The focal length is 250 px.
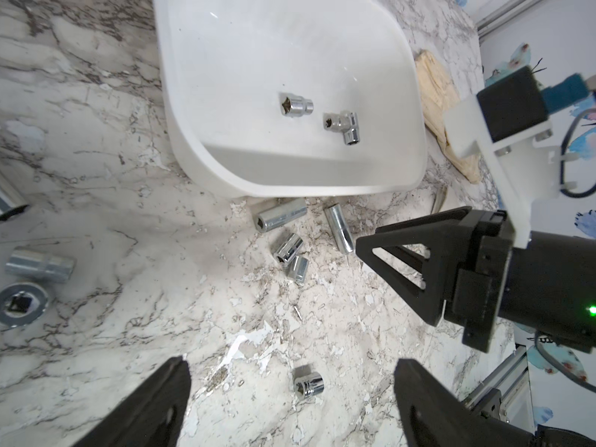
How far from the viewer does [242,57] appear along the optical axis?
216 mm

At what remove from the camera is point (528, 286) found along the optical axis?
0.458ft

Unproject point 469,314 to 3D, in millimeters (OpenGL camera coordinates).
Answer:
(98, -49, -146)

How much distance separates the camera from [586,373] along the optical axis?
0.526 meters

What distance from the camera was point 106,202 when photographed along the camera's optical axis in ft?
0.495

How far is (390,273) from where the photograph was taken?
192 millimetres

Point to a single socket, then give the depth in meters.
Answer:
(296, 105), 0.234 meters

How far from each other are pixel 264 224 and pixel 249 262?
0.032m

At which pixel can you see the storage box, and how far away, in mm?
(239, 57), 214 mm

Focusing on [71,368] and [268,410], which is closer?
[71,368]

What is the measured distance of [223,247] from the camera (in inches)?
7.60

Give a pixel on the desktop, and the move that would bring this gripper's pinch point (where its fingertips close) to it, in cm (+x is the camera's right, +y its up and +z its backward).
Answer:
(104, 310), offset (-11.3, 0.3, -5.1)

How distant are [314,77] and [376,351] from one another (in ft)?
0.950

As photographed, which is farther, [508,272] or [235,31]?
[235,31]

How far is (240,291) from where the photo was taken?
0.649 feet

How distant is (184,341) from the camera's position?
0.169 meters

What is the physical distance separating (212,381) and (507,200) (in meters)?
0.219

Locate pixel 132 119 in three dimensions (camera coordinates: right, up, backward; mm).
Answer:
(-110, 64, -164)

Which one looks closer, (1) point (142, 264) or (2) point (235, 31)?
(1) point (142, 264)

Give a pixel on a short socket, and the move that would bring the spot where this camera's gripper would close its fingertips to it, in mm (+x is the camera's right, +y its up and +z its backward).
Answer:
[310, 386], offset (13, -77, -116)

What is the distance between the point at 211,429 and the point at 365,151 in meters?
0.294
